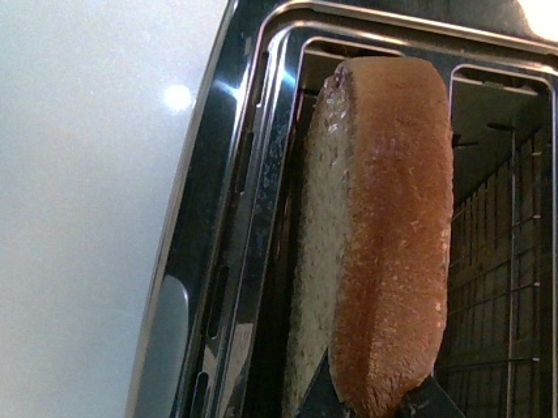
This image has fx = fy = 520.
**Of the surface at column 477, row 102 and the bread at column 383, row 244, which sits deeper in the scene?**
The surface at column 477, row 102.

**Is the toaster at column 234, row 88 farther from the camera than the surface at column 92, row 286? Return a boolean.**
False

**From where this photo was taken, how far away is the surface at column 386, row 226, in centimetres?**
8.0 cm.

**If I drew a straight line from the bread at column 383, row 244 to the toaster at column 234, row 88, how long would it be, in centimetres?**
11.6 cm.

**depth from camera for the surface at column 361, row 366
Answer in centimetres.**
7.6 cm.

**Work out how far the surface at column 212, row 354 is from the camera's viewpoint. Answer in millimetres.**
150 mm.

